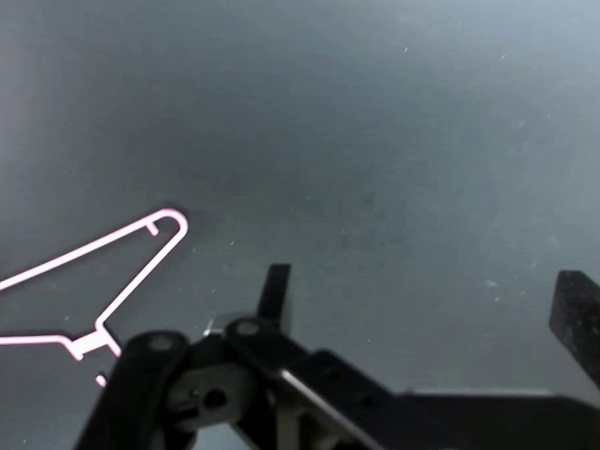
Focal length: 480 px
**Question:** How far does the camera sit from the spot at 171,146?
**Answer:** The image puts the spot at 171,146 at a depth of 0.520 m.

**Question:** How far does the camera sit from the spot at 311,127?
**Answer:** The image puts the spot at 311,127 at a depth of 0.506 m.

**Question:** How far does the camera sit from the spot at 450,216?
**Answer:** The image puts the spot at 450,216 at a depth of 0.541 m.

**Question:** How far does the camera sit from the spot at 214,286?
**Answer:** The image puts the spot at 214,286 at a depth of 0.586 m.

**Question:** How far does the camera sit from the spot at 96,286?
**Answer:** The image puts the spot at 96,286 at a depth of 0.590 m.

